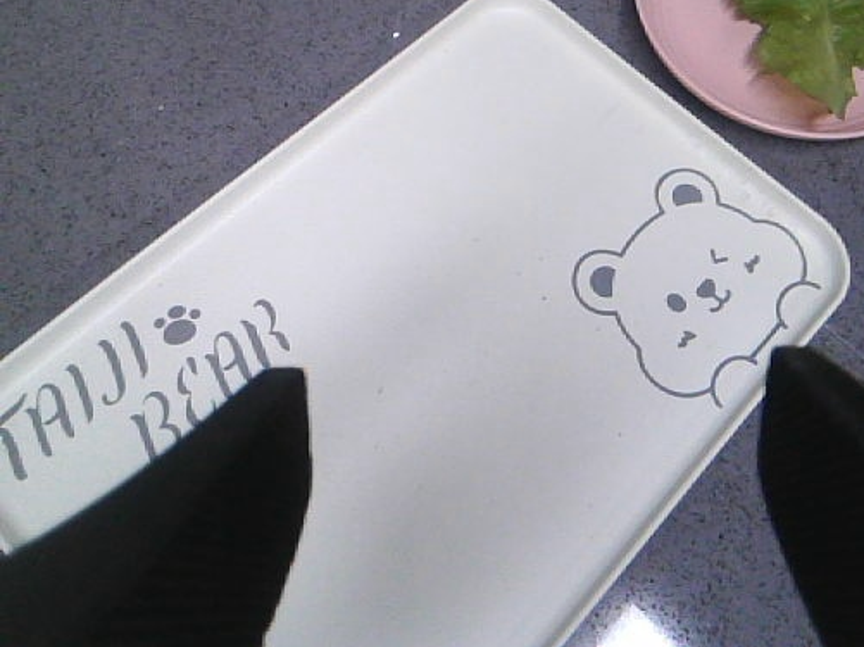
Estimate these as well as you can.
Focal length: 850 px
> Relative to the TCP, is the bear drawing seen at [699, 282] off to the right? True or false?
true
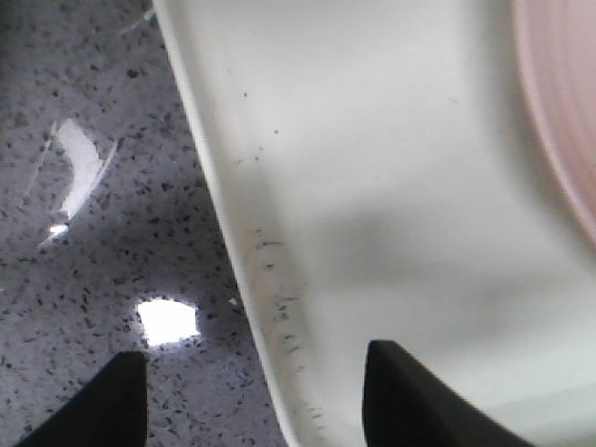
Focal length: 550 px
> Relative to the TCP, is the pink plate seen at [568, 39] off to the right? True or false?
true
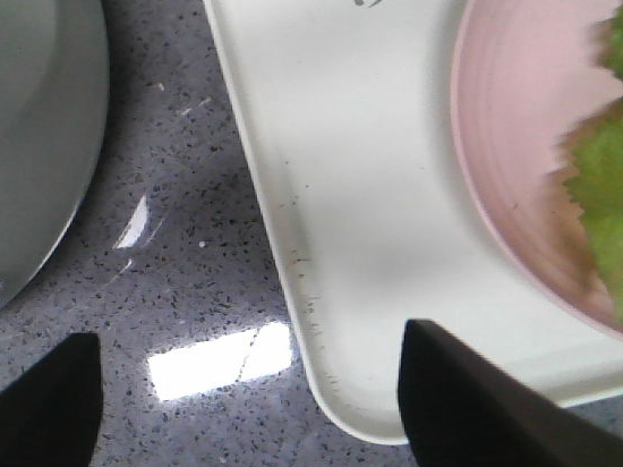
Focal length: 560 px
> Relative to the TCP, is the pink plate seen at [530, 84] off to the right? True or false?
true
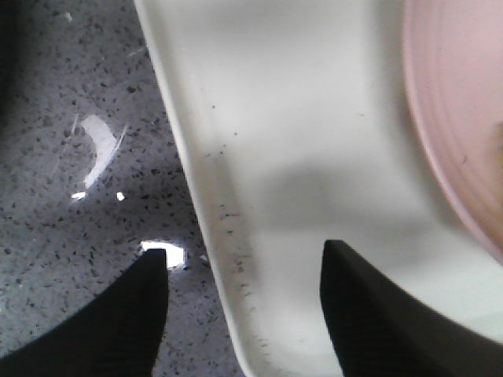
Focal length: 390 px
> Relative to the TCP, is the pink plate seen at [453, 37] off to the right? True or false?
true
